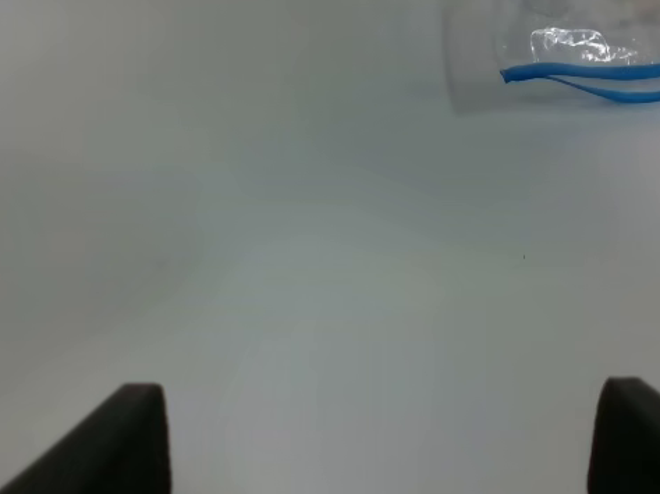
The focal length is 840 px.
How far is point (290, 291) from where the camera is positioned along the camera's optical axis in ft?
1.330

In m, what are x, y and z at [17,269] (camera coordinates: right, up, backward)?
(-0.148, -0.010, -0.409)

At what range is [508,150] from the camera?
1.495 feet

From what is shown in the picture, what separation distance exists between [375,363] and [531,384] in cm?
7.1

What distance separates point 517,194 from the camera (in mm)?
440

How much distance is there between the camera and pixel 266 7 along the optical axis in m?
0.504

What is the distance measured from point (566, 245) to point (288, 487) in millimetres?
183

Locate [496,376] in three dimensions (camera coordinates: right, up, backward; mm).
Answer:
(76, -59, -384)

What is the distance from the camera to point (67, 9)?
19.71 inches

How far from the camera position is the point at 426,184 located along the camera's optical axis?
1.448ft

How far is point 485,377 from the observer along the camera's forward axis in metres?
0.384

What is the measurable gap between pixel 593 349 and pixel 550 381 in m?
0.028

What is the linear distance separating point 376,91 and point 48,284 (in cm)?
20.3

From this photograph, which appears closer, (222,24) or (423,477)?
(423,477)

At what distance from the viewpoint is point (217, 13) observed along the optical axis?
50.1 centimetres

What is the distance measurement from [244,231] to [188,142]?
0.064m

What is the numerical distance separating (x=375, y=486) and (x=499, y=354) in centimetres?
8.5

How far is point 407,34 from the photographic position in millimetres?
498

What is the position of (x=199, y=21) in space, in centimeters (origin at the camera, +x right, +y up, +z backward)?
(-7.6, 13.2, -49.7)
